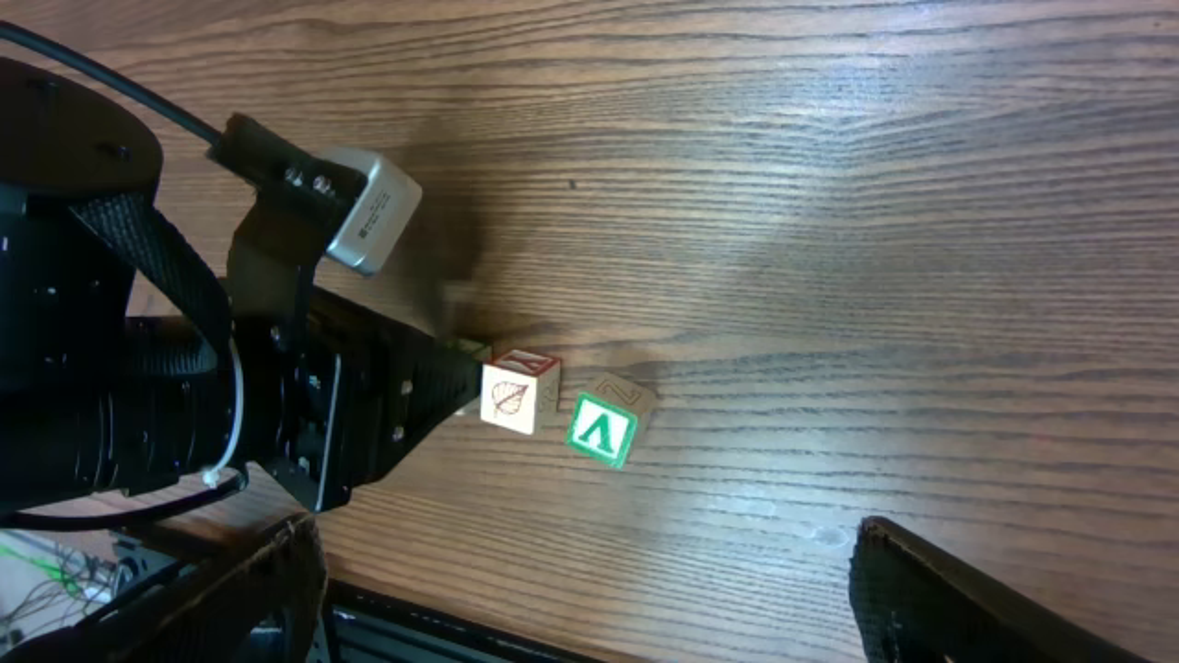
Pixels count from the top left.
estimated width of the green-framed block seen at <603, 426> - 2.9 centimeters.
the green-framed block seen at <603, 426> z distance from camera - 27.2 centimeters.
